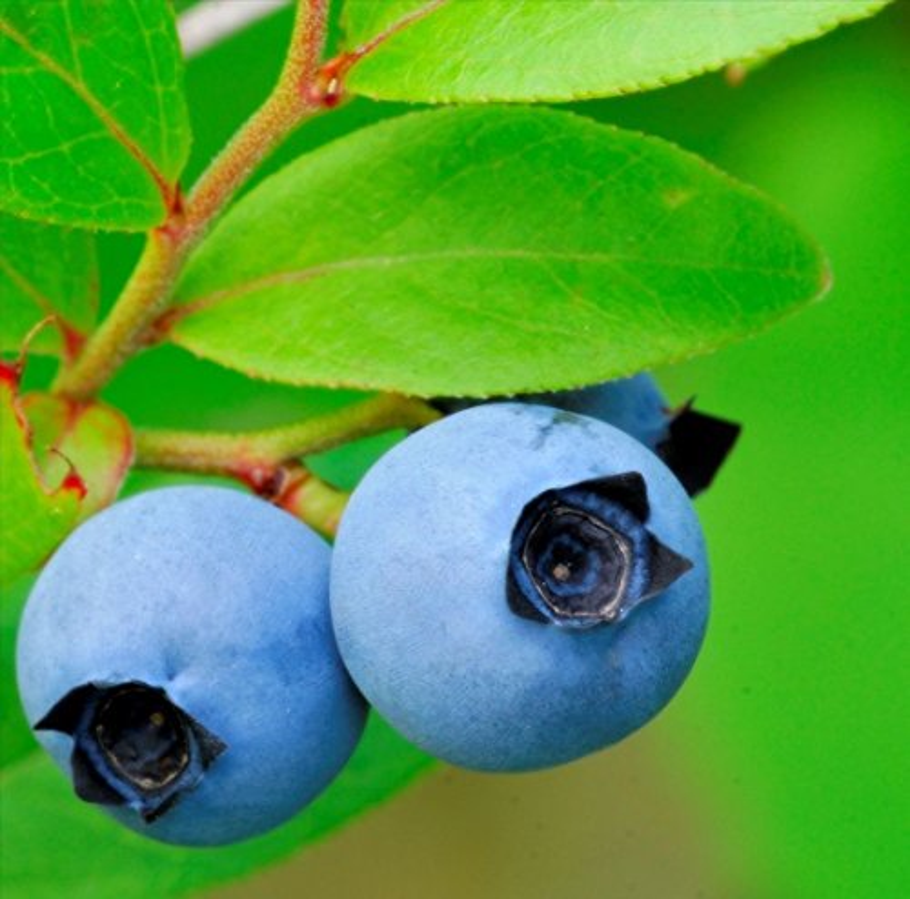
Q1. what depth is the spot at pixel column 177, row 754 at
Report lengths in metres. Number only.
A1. 0.098

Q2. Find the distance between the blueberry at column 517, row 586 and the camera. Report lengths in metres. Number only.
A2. 0.092

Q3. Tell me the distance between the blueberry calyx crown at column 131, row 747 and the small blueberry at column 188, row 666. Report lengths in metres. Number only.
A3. 0.004

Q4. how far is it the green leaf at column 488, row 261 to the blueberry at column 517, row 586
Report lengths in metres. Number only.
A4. 0.018

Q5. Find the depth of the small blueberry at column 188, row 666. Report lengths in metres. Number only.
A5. 0.097

